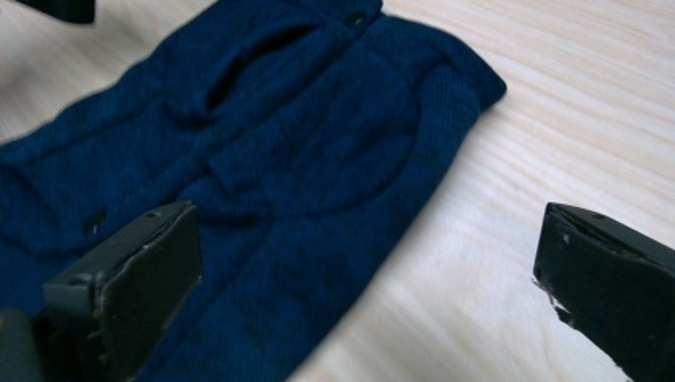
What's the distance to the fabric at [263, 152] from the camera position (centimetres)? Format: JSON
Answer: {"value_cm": 16.4}
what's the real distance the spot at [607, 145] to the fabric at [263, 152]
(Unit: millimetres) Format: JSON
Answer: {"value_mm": 158}
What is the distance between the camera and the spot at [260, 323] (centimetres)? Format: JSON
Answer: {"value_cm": 13.2}
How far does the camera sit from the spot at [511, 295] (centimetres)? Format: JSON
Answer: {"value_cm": 13.3}
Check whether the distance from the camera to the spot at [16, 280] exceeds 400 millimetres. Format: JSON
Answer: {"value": false}
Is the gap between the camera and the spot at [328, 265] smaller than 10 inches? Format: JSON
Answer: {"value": true}
